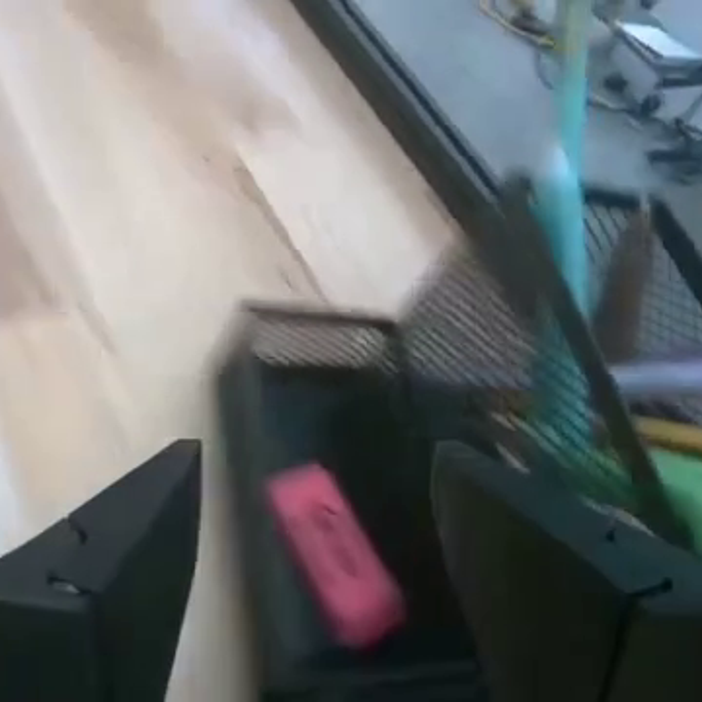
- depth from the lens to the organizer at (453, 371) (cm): 18.7
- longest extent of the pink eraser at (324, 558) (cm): 5.5
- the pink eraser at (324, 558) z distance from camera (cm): 18.3
